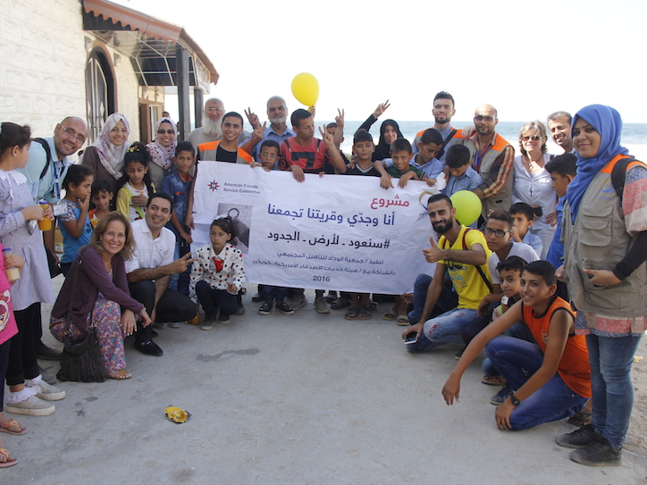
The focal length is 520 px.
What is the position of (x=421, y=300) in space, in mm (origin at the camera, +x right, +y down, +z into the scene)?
(879, 523, 4682)

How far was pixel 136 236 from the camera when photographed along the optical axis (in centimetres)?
445

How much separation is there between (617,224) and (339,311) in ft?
10.4

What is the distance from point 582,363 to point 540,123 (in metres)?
2.73

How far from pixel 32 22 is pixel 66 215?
4705 mm

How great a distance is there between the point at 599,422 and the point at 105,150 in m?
4.38

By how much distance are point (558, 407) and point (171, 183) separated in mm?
3879

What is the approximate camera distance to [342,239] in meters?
5.26

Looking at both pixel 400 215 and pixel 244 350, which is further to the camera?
pixel 400 215

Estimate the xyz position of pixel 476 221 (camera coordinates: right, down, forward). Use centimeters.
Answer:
(156, -21, 532)

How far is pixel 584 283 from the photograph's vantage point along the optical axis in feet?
9.14

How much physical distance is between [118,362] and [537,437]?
9.35 ft

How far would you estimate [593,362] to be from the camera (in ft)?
9.61

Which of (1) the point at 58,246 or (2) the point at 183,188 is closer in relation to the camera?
(1) the point at 58,246

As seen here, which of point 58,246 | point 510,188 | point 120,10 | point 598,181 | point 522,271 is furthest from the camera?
point 120,10

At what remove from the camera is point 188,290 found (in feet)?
16.6

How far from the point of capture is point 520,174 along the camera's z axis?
504 centimetres

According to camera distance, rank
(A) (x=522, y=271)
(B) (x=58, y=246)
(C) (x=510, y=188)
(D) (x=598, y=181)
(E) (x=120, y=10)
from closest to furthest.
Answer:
1. (D) (x=598, y=181)
2. (A) (x=522, y=271)
3. (B) (x=58, y=246)
4. (C) (x=510, y=188)
5. (E) (x=120, y=10)

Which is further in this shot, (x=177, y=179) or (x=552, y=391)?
(x=177, y=179)

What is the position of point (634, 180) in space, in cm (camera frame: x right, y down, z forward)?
(153, -30, 257)

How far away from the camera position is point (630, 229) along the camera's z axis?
2.55 metres

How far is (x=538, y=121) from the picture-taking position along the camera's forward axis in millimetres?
4937

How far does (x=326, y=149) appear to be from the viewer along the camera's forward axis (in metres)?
5.48
